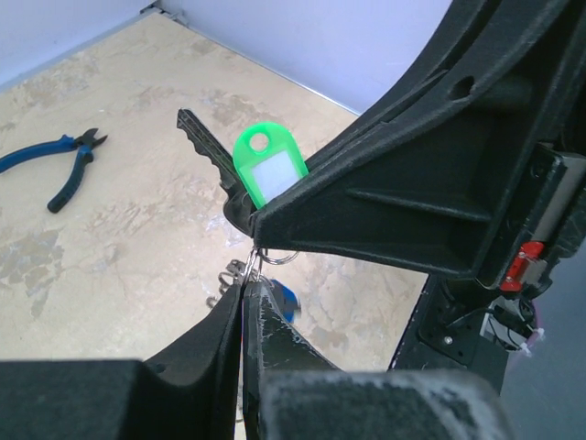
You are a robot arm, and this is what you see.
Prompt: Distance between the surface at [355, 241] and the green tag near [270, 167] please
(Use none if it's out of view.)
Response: 4.2 cm.

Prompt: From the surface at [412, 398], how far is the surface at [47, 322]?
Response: 49.4 cm.

